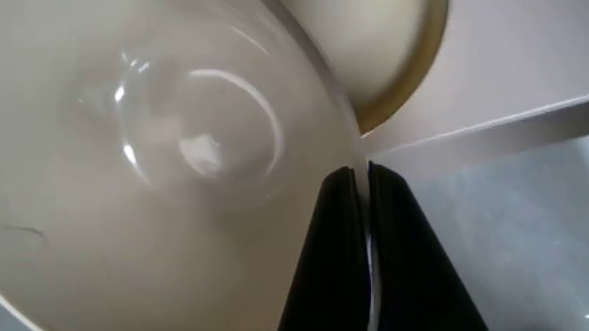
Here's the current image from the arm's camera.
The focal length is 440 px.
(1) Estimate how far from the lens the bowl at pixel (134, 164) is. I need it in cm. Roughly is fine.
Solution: 20 centimetres
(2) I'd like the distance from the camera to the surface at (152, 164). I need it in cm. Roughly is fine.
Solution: 20 centimetres
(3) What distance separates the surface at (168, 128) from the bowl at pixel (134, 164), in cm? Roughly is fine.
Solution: 2 centimetres
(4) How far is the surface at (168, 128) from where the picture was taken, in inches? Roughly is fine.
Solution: 7 inches
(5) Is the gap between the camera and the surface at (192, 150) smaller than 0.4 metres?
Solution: yep
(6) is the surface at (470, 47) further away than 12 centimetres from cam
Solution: yep
